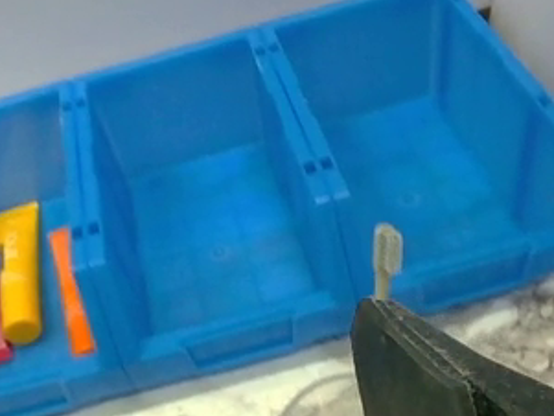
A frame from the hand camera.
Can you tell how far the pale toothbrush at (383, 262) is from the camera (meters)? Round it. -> About 0.35 meters
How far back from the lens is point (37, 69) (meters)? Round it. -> About 0.69 meters
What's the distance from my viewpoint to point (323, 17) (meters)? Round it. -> About 0.57 meters
